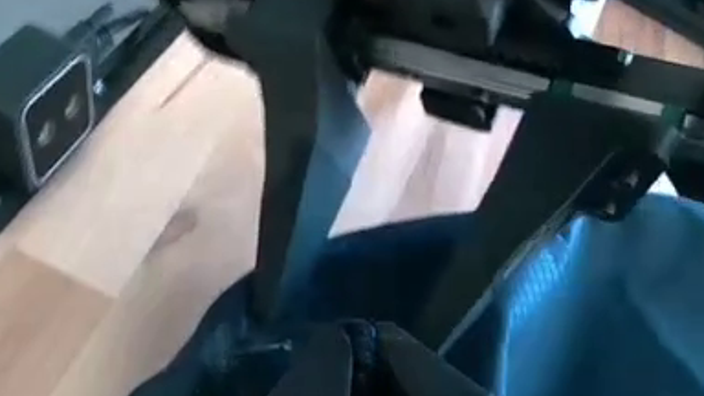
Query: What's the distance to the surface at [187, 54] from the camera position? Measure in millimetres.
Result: 317
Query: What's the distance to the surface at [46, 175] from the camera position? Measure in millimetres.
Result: 233
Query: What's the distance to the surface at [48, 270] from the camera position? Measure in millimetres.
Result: 223
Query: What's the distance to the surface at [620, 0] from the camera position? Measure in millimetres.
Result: 551
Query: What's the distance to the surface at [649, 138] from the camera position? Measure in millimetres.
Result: 121
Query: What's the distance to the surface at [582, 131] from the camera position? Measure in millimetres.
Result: 125
